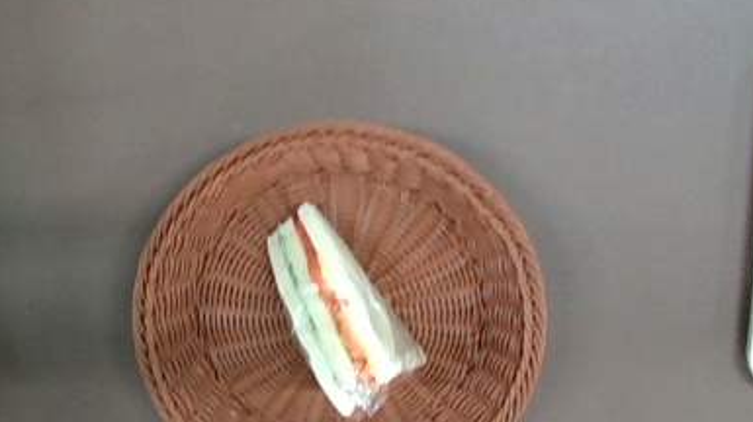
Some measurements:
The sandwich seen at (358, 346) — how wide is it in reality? About 6.2 centimetres.
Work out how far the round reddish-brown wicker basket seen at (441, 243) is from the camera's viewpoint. About 56.4 centimetres.
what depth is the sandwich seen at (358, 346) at About 47.9 centimetres.
